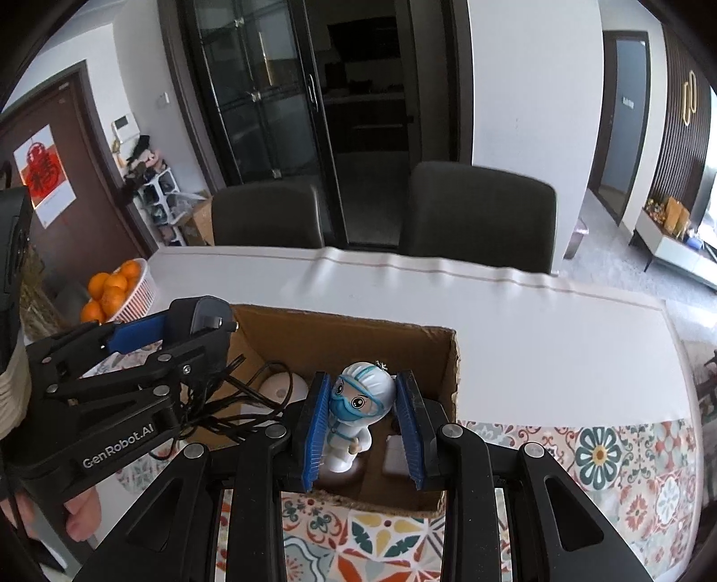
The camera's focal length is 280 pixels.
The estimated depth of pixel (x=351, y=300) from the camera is 18.3 inches.
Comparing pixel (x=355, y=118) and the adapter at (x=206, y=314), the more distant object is pixel (x=355, y=118).
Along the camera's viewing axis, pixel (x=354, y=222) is 76.5 inches out.
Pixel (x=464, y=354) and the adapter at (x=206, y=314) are 13.1 inches apart.
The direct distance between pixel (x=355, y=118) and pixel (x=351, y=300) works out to 118.7 inches.
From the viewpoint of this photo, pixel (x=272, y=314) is 10.3 inches away.
